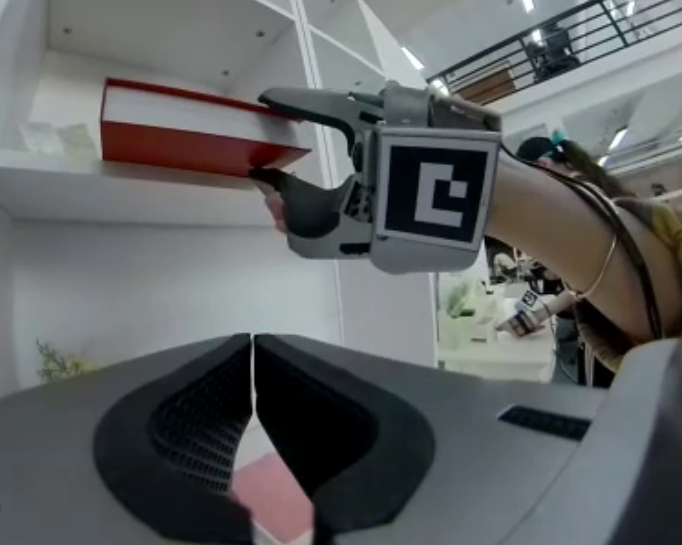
Operator: Distance of the spot at x=214, y=262 from the lens, in millimetres? Just the number.
Robot: 471
Operator: Distance of the spot at x=461, y=211 from the lens, in millimetres? Just the number.
Robot: 130
Operator: Distance of the spot at x=474, y=85 from the lens, in millimetres? Just the number.
Robot: 3313
Operator: Distance of the spot at x=46, y=370 from the lens, in millimetres? Just the number.
Robot: 228
Operator: Distance of the spot at x=247, y=130 from the lens, in millimetres? Just the number.
Robot: 175
Operator: Distance of the spot at x=103, y=335 from the lens, in millimetres? Just the number.
Robot: 317
Operator: Depth of the spot at x=489, y=57 from the viewer, in millimetres? Just the number.
Robot: 3057
Operator: Could you work out the distance between the spot at x=103, y=335 and the spot at x=247, y=130, in millimetres? Just the number.
Robot: 378
